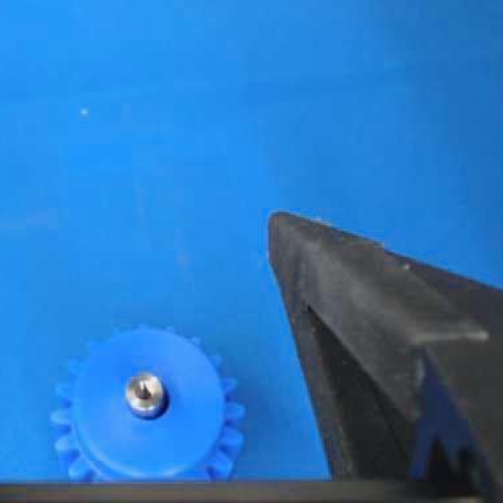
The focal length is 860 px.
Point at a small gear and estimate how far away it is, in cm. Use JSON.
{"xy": [145, 425], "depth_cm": 26.7}
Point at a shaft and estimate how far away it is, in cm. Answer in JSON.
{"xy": [145, 394], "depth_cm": 27.0}
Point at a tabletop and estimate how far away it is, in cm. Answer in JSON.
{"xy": [105, 41], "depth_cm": 41.4}
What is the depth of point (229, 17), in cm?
42.3
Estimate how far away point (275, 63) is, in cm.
40.5
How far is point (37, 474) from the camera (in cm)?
30.0
